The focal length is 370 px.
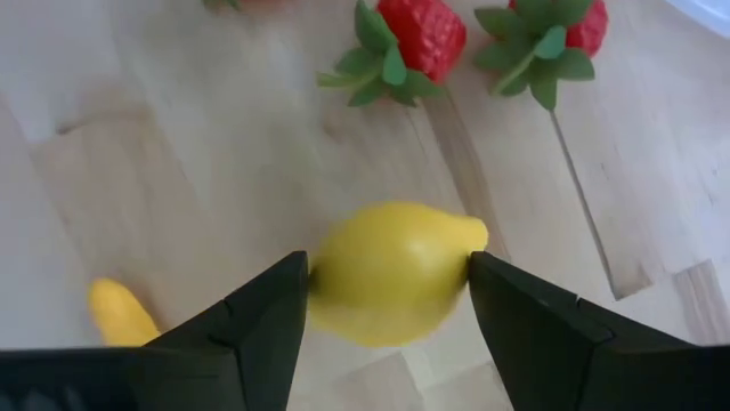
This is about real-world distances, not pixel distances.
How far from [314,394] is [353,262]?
72mm

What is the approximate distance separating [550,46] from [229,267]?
0.419 ft

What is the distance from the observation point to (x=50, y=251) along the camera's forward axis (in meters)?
0.130

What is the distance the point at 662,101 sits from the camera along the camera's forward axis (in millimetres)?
141

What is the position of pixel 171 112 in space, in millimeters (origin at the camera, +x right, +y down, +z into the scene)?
(-67, -32, 128)

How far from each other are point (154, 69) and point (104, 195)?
4.8cm

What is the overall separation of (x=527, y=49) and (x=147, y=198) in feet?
0.444

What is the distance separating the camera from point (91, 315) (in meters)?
0.133

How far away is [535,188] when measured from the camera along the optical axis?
5.55 inches

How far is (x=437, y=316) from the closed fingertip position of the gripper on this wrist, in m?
0.017

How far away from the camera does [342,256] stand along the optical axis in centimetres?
10.4

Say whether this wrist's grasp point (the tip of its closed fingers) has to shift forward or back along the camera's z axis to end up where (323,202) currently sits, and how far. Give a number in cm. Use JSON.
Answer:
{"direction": "forward", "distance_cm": 2.6}

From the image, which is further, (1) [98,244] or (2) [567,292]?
(1) [98,244]

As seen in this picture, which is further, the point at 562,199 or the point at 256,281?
the point at 562,199

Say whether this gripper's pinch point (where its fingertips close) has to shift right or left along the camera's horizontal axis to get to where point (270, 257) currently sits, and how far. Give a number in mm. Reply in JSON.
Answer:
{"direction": "left", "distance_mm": 45}

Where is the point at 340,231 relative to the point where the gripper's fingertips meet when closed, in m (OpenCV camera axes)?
(-0.017, -0.011, 0.001)

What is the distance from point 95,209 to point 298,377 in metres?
0.096

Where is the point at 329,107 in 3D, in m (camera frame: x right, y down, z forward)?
(-0.012, -0.034, 0.132)

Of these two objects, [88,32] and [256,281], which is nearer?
[256,281]

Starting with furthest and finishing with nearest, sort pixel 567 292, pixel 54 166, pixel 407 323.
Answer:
pixel 54 166
pixel 407 323
pixel 567 292

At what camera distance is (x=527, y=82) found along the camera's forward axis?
0.122 m

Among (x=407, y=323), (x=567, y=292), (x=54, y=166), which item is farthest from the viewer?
(x=54, y=166)

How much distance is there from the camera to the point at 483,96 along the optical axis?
0.136m

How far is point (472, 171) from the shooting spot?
13.8 cm

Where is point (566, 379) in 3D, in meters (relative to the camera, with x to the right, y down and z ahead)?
(0.036, 0.031, 0.066)

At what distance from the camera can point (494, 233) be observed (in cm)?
14.2

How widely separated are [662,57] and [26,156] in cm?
23.3
